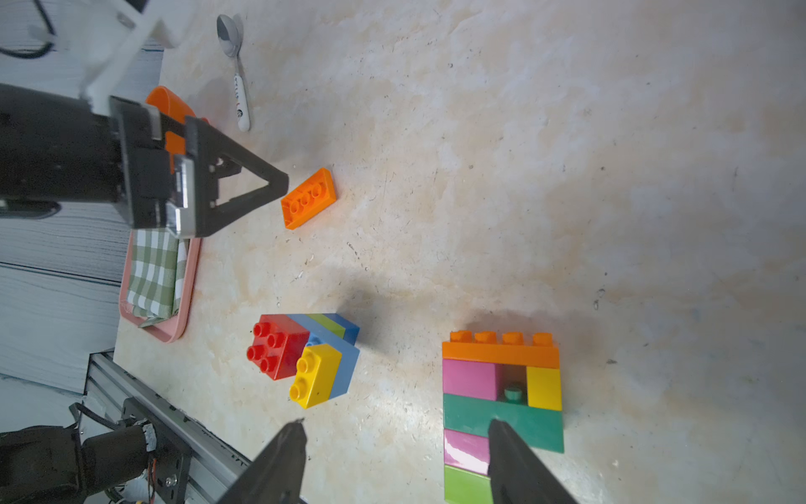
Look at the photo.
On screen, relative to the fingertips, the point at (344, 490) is lower.
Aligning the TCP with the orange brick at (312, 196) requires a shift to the left.
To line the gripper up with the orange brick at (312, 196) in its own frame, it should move 8.5 centimeters left and 2.3 centimeters up.
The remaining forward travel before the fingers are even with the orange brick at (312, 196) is 20.9 centimeters.
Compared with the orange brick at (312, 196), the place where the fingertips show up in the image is lower.
